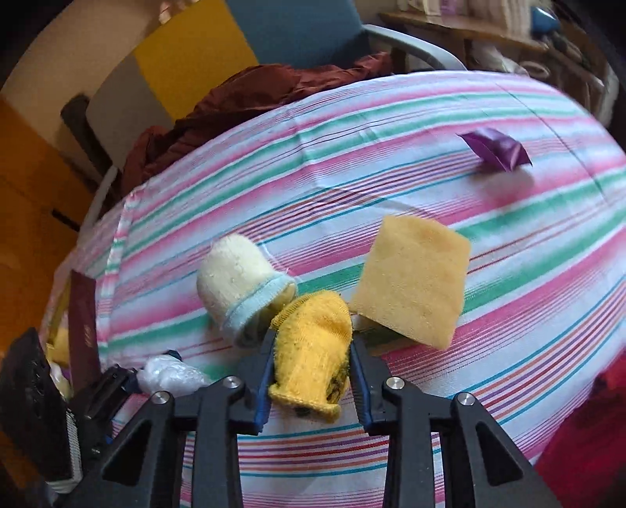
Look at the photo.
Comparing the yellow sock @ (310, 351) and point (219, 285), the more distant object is point (219, 285).
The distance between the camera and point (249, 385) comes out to 77 mm.
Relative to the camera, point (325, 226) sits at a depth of 186 mm.
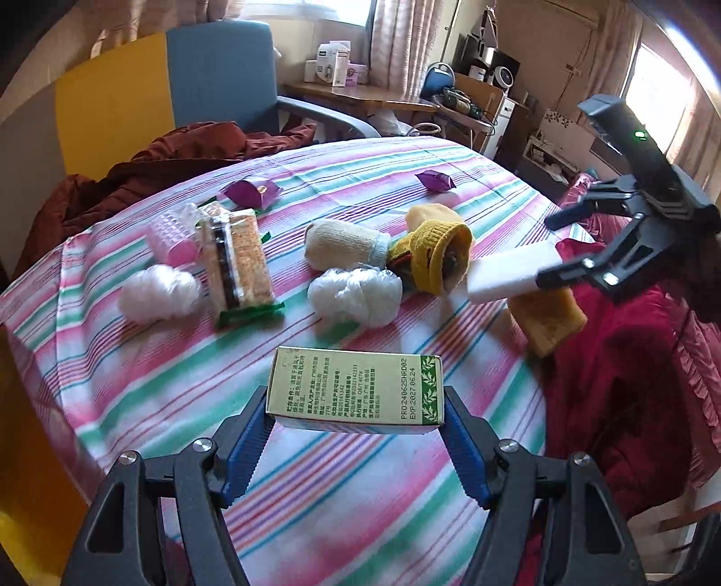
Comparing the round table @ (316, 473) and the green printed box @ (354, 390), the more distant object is the round table.
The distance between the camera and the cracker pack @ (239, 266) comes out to 203 mm.
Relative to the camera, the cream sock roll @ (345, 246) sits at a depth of 218 mm.
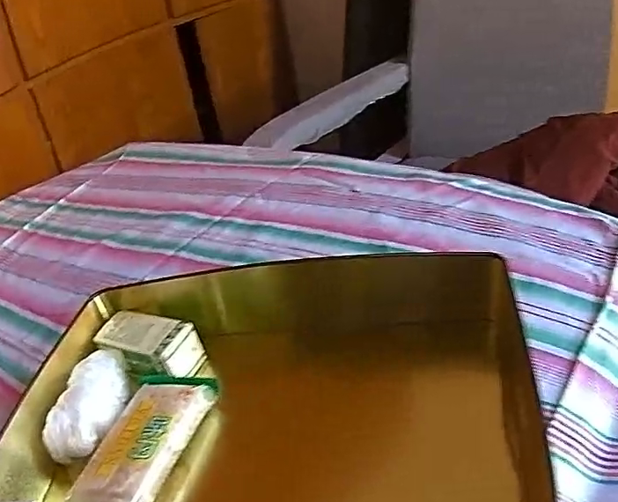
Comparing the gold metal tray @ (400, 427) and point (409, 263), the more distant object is point (409, 263).
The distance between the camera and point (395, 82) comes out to 1002 mm.
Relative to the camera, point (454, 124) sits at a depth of 1000 mm.
